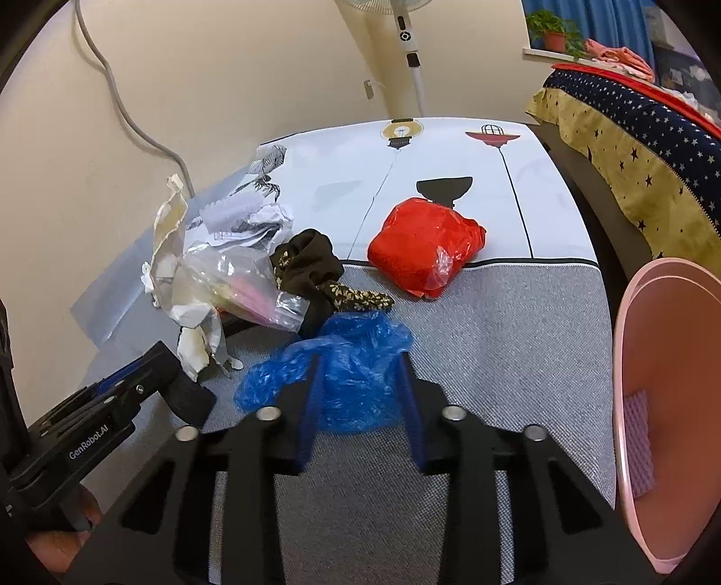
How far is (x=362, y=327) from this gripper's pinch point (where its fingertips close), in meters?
0.022

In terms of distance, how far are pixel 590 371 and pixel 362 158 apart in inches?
13.41

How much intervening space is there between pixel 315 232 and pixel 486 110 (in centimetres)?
142.6

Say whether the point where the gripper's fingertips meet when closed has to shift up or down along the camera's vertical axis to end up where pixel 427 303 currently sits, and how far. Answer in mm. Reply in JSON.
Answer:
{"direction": "up", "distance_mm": 32}

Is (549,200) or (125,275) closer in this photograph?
(549,200)

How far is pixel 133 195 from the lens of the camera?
0.842 feet

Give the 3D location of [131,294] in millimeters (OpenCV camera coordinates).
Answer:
(-295, -2, 268)

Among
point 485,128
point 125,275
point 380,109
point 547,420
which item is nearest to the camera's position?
point 547,420

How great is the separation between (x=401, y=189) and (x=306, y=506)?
0.263 m

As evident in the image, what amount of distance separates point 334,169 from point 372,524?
1.193 ft

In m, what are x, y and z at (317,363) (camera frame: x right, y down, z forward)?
(-0.017, 0.027, 0.108)

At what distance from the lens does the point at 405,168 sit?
0.940 ft

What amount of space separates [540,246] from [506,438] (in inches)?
5.73

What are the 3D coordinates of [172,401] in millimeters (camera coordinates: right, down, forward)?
(-112, 64, 130)

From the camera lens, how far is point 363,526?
8.7 cm

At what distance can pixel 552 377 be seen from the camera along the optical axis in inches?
4.16

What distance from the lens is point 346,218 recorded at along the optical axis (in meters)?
0.245

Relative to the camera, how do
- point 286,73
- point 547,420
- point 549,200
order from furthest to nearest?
point 286,73 > point 549,200 > point 547,420

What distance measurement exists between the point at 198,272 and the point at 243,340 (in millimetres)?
79

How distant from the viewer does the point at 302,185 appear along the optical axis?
32.7 centimetres

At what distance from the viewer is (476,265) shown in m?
0.167

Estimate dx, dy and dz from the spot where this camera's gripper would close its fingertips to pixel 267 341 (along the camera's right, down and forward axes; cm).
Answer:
(-6.1, -0.7, 4.2)

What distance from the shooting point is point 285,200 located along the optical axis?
0.311m

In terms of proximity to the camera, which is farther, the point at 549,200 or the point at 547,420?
the point at 549,200

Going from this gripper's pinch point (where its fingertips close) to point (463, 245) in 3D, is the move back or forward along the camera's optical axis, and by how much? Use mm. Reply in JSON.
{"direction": "forward", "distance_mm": 30}

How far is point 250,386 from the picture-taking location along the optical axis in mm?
121

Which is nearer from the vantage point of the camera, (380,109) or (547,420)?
(547,420)
